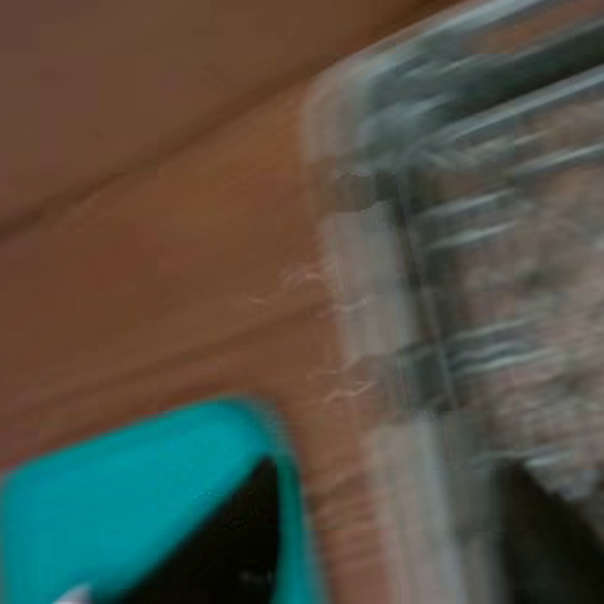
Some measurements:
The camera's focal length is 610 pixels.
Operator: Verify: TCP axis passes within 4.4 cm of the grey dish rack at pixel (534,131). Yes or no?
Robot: No
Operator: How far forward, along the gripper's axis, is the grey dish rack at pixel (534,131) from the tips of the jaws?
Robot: 26.8 cm
